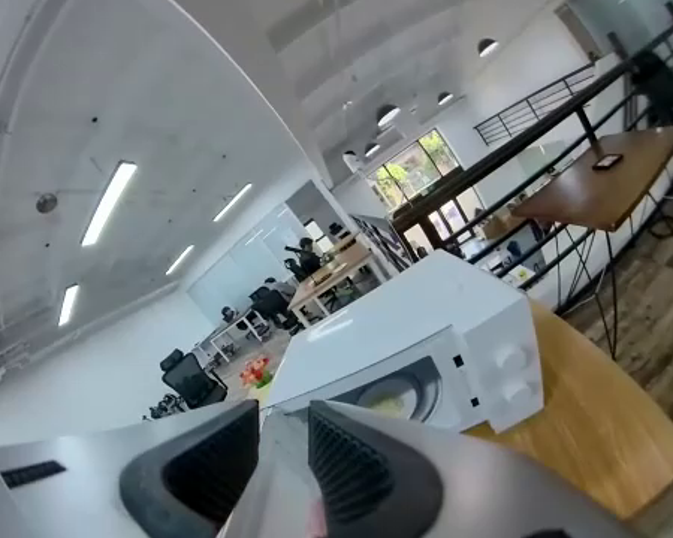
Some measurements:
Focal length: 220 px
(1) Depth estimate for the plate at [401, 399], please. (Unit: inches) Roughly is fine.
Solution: 17
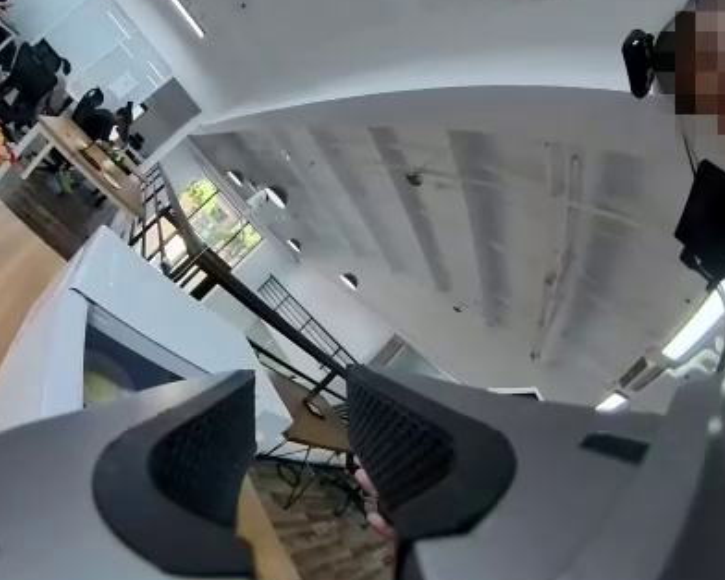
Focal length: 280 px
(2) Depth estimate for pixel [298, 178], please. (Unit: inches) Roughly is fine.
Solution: 214
